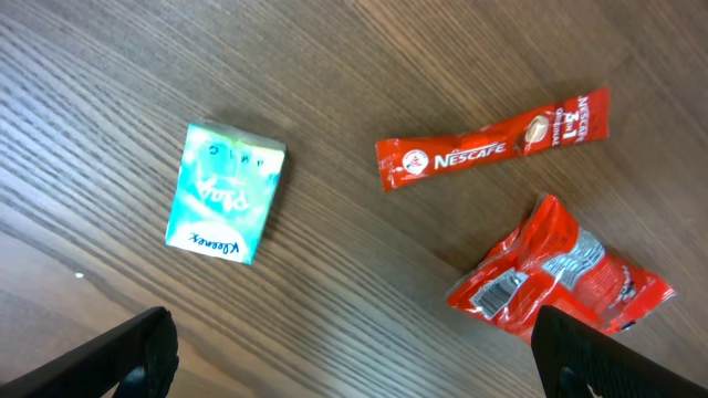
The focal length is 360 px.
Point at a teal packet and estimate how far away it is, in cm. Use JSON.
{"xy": [232, 159], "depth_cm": 18.9}
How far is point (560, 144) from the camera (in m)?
0.233
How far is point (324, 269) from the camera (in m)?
0.252
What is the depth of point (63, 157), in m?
0.203
